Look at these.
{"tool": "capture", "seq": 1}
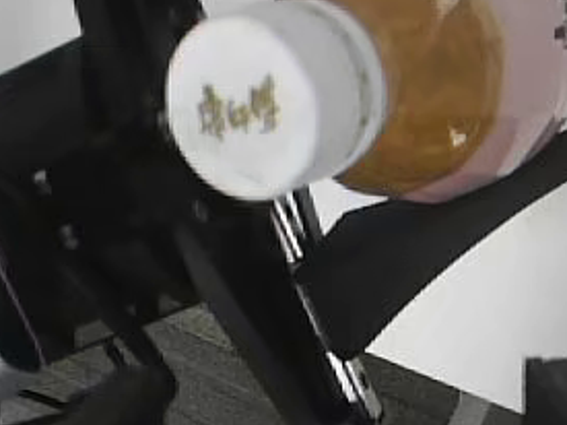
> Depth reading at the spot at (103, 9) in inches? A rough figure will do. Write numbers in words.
Nine inches.
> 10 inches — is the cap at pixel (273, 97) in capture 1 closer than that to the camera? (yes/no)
Yes.
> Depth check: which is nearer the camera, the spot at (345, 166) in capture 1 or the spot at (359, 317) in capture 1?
The spot at (345, 166) in capture 1.
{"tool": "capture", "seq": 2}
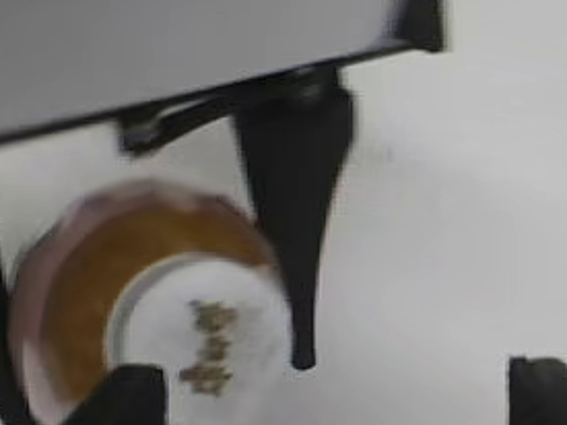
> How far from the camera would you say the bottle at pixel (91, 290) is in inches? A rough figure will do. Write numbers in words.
Nine inches.
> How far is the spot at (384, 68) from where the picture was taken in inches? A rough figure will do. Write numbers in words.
Seventeen inches.
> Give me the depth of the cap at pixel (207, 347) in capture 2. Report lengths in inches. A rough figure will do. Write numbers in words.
Seven inches.
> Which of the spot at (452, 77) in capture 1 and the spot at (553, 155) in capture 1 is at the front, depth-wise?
The spot at (452, 77) in capture 1.
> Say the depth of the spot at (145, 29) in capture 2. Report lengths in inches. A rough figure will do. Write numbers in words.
Six inches.
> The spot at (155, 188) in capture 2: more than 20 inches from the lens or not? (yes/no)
No.
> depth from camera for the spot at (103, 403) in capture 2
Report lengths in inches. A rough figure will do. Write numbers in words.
Four inches.
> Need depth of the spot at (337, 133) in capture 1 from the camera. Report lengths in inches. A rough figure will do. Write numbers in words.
Seven inches.
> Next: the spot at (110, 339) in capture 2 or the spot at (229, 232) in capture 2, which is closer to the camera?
The spot at (110, 339) in capture 2.
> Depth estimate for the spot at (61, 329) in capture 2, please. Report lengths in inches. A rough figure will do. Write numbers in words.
Nine inches.
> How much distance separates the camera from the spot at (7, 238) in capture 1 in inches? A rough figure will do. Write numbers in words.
Nine inches.
